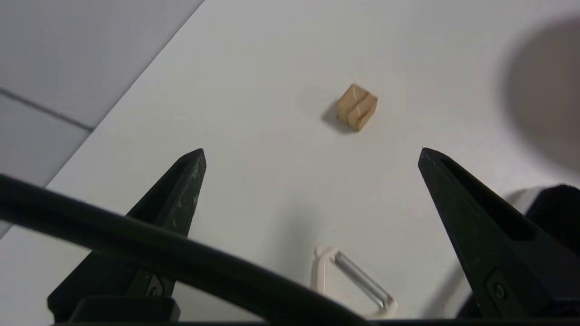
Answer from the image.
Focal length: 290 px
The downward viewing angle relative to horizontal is 73 degrees.
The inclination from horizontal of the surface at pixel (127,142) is 0 degrees.
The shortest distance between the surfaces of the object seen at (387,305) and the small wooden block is 9.8 centimeters.
